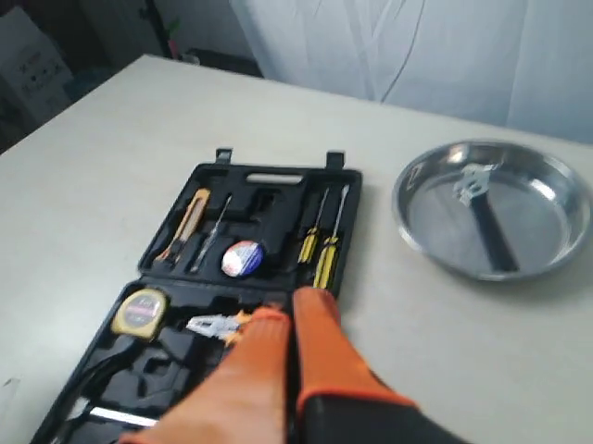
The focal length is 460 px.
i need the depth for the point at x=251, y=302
Approximately 55.8 cm.
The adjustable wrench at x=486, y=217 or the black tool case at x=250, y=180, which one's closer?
Looks like the adjustable wrench.
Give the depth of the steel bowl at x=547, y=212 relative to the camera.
Estimated at 59.3 cm.
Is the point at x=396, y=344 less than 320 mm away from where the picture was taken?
no
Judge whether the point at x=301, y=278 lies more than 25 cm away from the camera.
yes
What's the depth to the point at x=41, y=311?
Looks like 63.6 cm.
